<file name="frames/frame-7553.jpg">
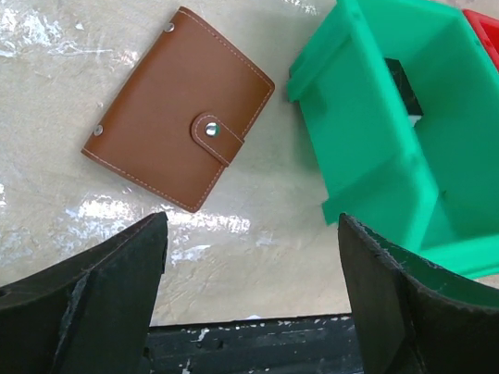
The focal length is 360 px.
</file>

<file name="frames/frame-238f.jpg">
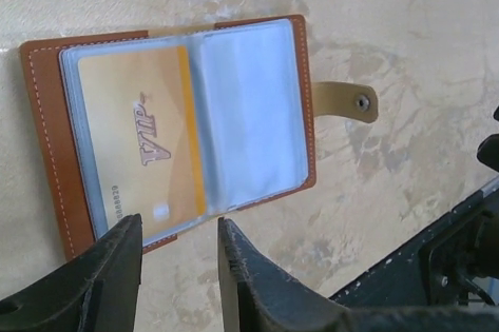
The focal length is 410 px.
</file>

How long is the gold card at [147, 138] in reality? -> 3.3 inches
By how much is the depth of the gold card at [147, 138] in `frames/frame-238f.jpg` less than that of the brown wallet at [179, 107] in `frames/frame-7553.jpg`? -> 1.2 inches
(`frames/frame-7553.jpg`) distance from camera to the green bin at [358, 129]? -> 8.1 inches
